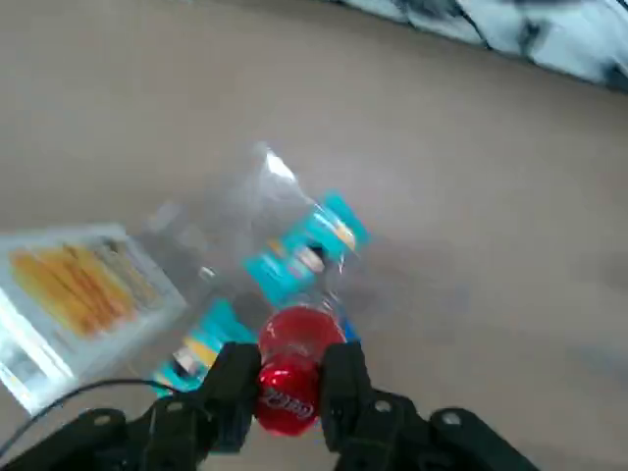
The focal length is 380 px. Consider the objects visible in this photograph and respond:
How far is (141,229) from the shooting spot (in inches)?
20.06

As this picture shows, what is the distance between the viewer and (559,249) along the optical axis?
0.491m

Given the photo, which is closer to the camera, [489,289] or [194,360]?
[194,360]

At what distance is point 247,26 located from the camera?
1.572ft

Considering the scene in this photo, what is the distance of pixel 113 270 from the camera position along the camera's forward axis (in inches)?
11.60

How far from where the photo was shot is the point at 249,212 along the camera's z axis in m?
0.502

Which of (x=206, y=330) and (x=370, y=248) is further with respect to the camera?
(x=370, y=248)

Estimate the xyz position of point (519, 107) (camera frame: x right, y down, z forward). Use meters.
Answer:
(0.256, -0.167, 0.477)

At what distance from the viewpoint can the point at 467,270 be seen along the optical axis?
49.8 centimetres

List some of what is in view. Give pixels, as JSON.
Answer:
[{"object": "bottled Coca-Cola", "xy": [290, 372]}]

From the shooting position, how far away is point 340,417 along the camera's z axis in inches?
4.42

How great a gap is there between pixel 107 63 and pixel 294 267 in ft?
1.237

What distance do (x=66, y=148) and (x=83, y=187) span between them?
0.056m

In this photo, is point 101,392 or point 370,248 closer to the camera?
point 370,248

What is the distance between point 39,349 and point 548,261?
53.8 cm

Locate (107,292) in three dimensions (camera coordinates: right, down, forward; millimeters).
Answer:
(-151, 39, 272)

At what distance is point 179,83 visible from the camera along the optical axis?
489mm

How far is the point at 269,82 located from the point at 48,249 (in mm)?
335
